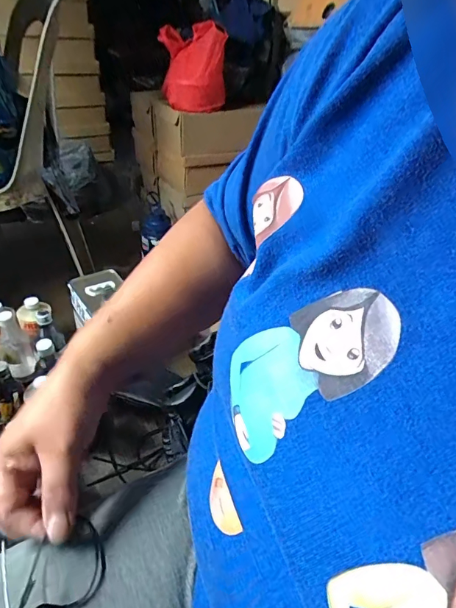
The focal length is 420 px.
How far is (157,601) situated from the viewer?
0.919ft

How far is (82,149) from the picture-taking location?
1653 mm

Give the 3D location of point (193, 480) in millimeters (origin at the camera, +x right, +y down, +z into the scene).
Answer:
(-20, 105, 249)

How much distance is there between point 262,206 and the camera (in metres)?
0.226

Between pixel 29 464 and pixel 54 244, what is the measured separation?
154.1 cm

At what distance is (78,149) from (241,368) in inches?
65.12

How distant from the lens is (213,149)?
3.582ft

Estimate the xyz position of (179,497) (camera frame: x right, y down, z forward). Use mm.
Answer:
(-38, 151, 325)

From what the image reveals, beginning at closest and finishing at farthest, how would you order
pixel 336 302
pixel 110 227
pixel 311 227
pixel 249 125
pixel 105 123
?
pixel 336 302, pixel 311 227, pixel 249 125, pixel 110 227, pixel 105 123

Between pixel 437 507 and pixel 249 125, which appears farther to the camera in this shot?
pixel 249 125

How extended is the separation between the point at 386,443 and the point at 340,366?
3.3 centimetres

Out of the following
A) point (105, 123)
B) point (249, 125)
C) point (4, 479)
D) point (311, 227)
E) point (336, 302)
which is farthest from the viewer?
point (105, 123)

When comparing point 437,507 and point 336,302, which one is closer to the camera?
point 437,507

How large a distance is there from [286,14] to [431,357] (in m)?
1.128

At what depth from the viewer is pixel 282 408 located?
170 mm

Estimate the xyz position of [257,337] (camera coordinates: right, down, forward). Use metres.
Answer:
(0.013, 0.015, 0.190)

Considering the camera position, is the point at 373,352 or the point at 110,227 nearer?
the point at 373,352

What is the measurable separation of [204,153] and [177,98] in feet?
0.471

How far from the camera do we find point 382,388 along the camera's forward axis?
0.155 m

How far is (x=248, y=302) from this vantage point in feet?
0.666

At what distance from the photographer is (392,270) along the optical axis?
16.9 cm

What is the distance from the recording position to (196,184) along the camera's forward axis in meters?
1.104
